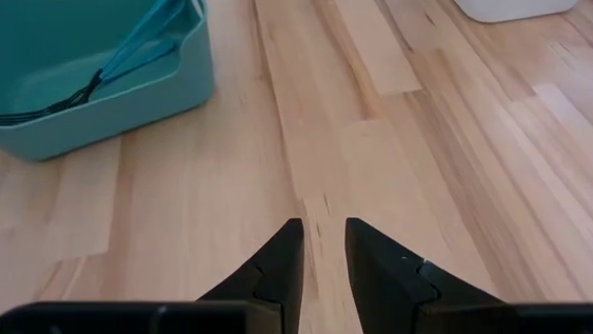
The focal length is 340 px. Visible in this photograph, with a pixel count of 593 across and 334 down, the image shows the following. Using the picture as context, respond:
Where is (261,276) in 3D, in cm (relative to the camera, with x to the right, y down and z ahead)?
(-0.7, 2.1, 6.6)

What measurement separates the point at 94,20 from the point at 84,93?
7.8cm

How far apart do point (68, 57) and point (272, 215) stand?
0.892 feet

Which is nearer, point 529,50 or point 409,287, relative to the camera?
point 409,287

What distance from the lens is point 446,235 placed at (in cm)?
23.4

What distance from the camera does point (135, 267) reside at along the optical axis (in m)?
0.230

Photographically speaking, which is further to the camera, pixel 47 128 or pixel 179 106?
pixel 179 106

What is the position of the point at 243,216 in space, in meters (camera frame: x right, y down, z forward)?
(-0.039, 0.036, 0.249)

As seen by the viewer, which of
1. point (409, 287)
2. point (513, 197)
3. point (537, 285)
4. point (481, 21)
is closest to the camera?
point (409, 287)

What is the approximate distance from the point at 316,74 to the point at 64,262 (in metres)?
0.259

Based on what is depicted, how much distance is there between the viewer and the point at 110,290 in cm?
22.2

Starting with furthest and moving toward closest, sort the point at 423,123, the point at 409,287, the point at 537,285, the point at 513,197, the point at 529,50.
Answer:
the point at 529,50 > the point at 423,123 > the point at 513,197 > the point at 537,285 > the point at 409,287

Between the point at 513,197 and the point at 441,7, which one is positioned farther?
the point at 441,7

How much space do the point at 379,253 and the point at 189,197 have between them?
0.206 m

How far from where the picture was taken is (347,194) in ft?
0.839

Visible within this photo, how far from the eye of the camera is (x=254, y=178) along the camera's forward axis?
0.876 feet

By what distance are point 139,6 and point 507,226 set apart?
1.223ft

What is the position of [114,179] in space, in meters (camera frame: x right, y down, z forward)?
(-0.146, 0.010, 0.272)

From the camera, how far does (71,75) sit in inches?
13.32

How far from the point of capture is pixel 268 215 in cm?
24.9

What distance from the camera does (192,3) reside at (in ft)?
1.008

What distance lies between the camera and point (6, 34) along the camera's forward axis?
305 mm
